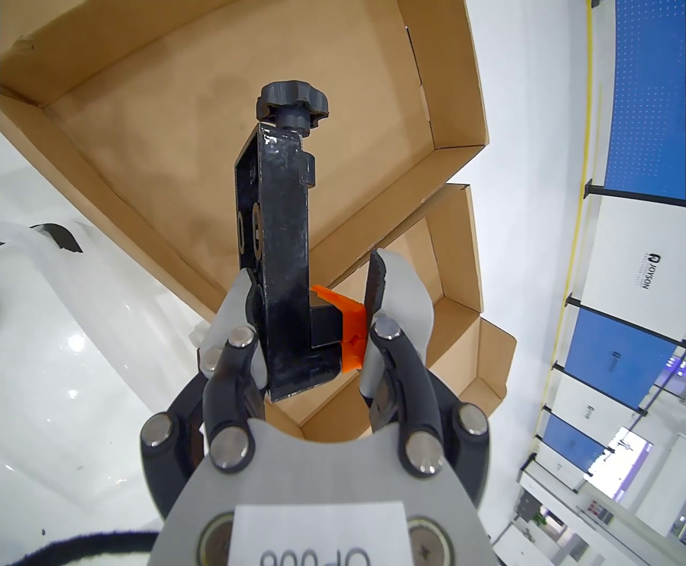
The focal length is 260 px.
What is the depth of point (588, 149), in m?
1.824
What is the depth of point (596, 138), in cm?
182.9
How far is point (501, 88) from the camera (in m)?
1.176
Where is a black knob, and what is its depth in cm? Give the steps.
Pixel: (291, 105)
Edge pixels: (260, 94), (327, 117)
Size in pixels = √((327 − 260)² + (117 − 94)²) = 71 px
True size ≈ 2.9 cm
Depth = focal length × true size ÷ size in pixels = 260 × 2.9 ÷ 71 = 10.6 cm
